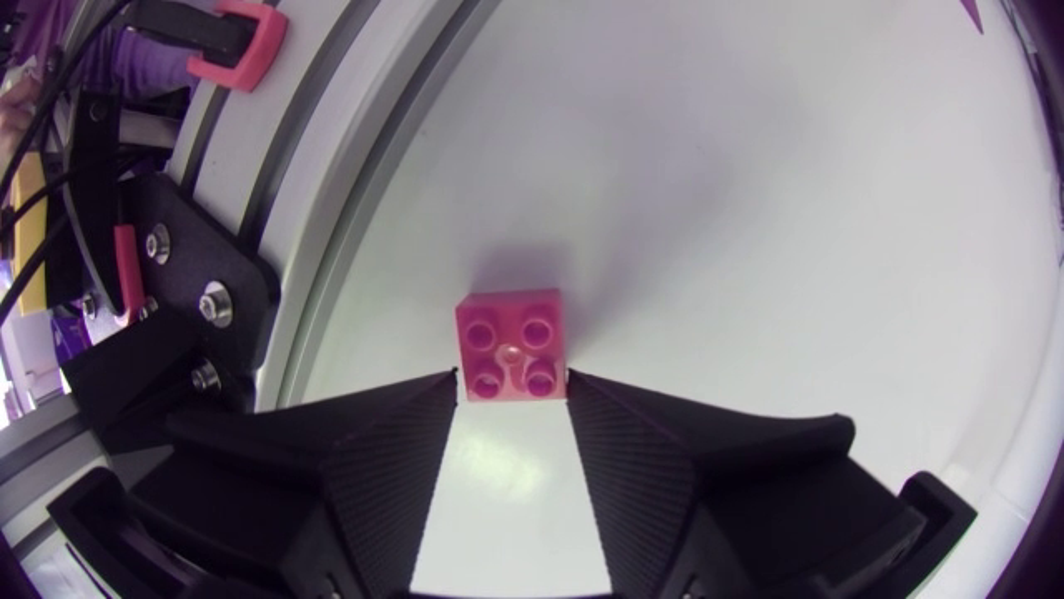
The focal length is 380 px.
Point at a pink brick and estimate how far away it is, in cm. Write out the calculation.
Location: (511, 330)
Endpoints: (461, 349), (562, 343)
Size in the image = √((562 − 461)² + (349 − 343)²) = 101 px
True size ≈ 3.5 cm
Depth = focal length × true size / size in the image = 380 × 3.5 / 101 = 13.2 cm
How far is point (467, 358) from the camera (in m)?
0.13
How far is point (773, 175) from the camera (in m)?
0.11
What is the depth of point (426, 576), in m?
0.16
